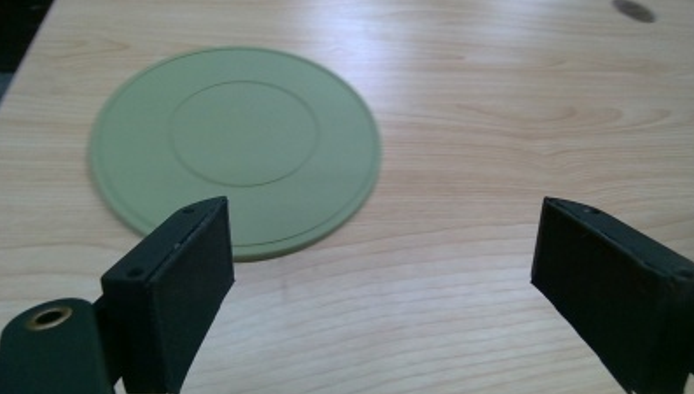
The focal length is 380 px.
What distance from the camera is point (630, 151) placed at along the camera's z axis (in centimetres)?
27.2

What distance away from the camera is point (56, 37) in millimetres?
246

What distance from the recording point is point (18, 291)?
0.156 metres

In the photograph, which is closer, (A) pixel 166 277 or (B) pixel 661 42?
(A) pixel 166 277

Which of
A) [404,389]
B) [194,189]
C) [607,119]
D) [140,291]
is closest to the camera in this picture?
[140,291]

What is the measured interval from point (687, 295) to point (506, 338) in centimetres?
12.9

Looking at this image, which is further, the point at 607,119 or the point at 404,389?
the point at 607,119

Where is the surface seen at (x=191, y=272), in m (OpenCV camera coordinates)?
(-0.031, 0.015, 0.075)

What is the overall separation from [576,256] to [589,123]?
0.831ft

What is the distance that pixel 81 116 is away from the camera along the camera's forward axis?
212mm

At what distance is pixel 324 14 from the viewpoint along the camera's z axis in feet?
1.015

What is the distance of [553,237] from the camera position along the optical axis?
87 mm

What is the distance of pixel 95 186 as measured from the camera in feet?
0.618

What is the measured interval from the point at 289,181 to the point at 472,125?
13.7 centimetres

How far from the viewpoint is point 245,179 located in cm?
19.9

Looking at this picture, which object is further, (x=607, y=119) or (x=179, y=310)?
(x=607, y=119)

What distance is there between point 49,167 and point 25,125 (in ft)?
0.114

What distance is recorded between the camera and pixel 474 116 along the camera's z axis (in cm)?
26.6

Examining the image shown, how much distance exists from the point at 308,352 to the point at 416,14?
0.968 ft

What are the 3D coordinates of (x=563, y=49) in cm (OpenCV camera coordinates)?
(19.6, -13.3, 34.0)

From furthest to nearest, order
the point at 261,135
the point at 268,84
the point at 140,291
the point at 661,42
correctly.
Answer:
the point at 661,42
the point at 268,84
the point at 261,135
the point at 140,291

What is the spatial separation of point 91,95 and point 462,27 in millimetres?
290

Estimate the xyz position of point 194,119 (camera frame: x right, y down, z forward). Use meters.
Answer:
(-0.087, -0.044, 0.217)
